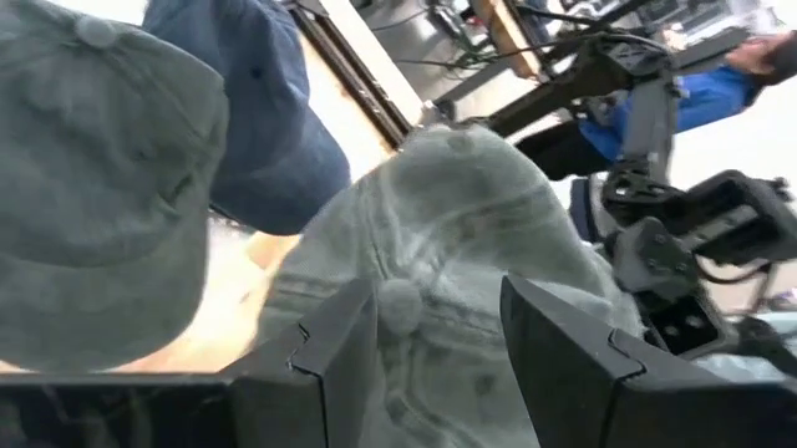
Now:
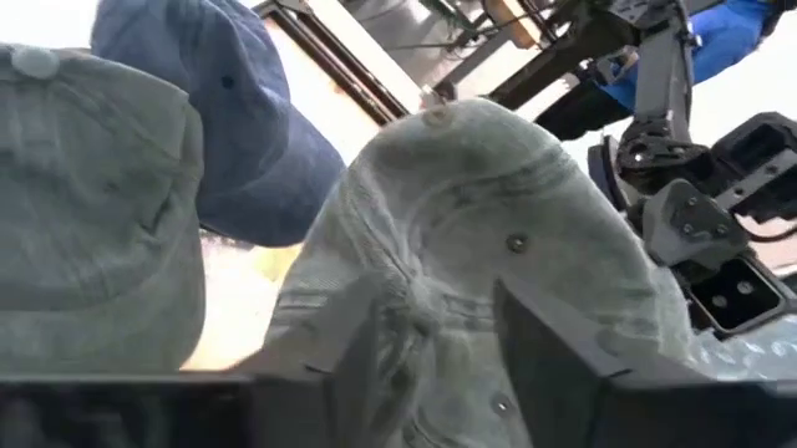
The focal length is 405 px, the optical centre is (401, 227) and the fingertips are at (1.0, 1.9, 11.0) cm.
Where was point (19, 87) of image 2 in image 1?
[76, 53]
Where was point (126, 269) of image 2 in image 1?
[144, 235]
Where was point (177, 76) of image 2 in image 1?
[213, 62]
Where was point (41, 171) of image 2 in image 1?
[81, 133]
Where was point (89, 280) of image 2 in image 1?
[110, 242]
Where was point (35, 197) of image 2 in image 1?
[73, 157]
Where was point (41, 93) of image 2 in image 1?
[95, 61]
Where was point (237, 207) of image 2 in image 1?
[246, 191]
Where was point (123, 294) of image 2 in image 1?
[137, 258]
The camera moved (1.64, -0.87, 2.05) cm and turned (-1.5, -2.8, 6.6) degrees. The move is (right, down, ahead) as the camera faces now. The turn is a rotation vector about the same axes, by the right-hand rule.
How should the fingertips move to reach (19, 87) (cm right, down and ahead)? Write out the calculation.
In image 1: (76, 53)
Lens distortion: small
Corrected for the turn = (76, 53) rotated by (1.5, 2.8, -6.6) degrees = (87, 84)
Shift in x = 87 − 19 = 68 px
Pixels from centre = 87 − 401 = -314 px
Depth = (focal length × move right − pixels from centre × move ahead) / shift = (405 × 1.64 − (-314) × 2.05) / 68 = (664.2 − (-643.7)) / 68 = 1307.9 / 68 = 19.2 cm
Right of the camera ≈ -18.3 cm
Down from the camera ≈ -6.7 cm
Offset = (right, down, depth) − fingertips = (-18.3, -6.7, 19.2) − (1.0, 1.9, 11.0) = (-19.3, -8.6, 8.2) cm
If I closed now, would that point be between the fingertips? no
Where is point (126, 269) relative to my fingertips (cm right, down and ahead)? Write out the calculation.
In image 1: (144, 235)
Lens distortion: small
Corrected for the turn = (144, 235) rotated by (1.5, 2.8, -6.6) degrees = (173, 252)
Shift in x = 173 − 126 = 47 px
Pixels from centre = 173 − 401 = -228 px
Depth = (focal length × move right − pixels from centre × move ahead) / shift = (405 × 1.64 − (-228) × 2.05) / 47 = (664.2 − (-467.4)) / 47 = 1131.6 / 47 = 24.1 cm
Right of the camera ≈ -16.6 cm
Down from the camera ≈ 2.5 cm
Offset = (right, down, depth) − fingertips = (-16.6, 2.5, 24.1) − (1.0, 1.9, 11.0) = (-17.6, 0.6, 13.1) cm
If I closed now, would that point be between the fingertips? no
